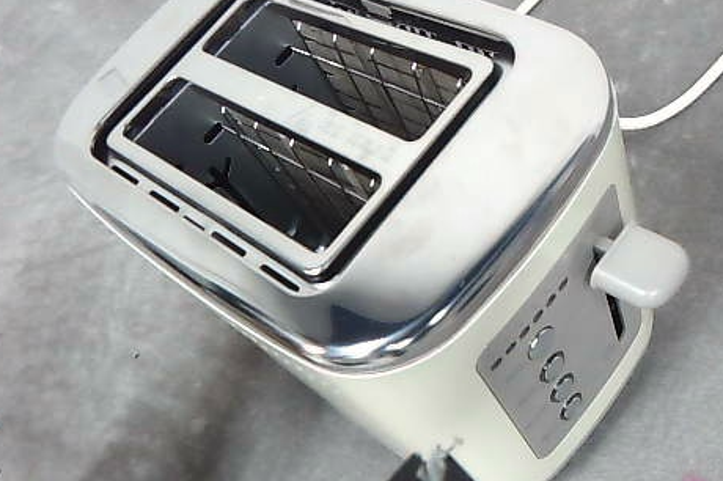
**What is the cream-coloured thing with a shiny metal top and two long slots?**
It is a two-slot toaster.

**Sideways distance, fingertips to the toaster located at (398, 192) in inches?**
Left by 0.6 in.

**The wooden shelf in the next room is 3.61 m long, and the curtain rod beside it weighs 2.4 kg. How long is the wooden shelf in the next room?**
3.61 m

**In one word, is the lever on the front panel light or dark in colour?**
Light

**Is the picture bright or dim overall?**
It is brightly lit overall, with shiny reflections on the polished metal.

**With 2.5 in more along my pointing direction, would I still be short of the button located at (543, 343)?**
Yep.

**Can you tell how far the toaster located at (398, 192) is from the camera in inches?**
Approximately 9.6 in.

**Which way, up or down in its own camera frame, should the end effector shift to point directly at the toaster located at (398, 192)?**
Up.

